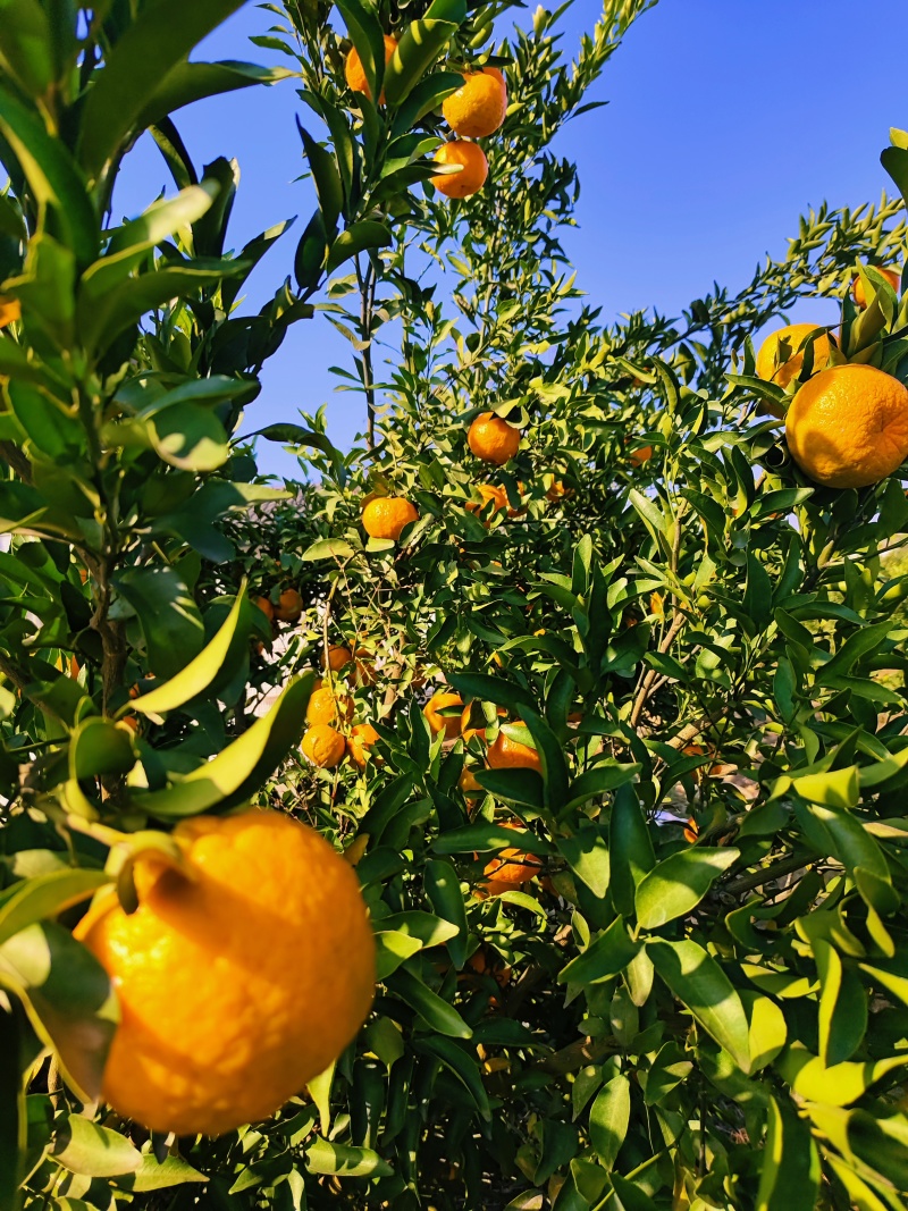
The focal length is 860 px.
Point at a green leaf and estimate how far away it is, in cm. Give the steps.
Pixel: (236, 762)
Edge pixels: (159, 817), (313, 680)
Apparent span = √((313 - 159)² + (817 - 680)²) = 206 px
Physical span ≈ 5.9 cm
Depth = focal length · physical span / apparent span = 860 · 5.9 / 206 = 24.6 cm
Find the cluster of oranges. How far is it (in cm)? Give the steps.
Pixel: (457, 115)
Edge pixels: (354, 48), (488, 161)
Apparent span = √((488 - 354)² + (161 - 48)²) = 175 px
Physical span ≈ 15.6 cm
Depth = focal length · physical span / apparent span = 860 · 15.6 / 175 = 76.7 cm
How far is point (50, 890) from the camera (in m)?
0.217
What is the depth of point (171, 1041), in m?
0.249
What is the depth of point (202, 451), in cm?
24.4
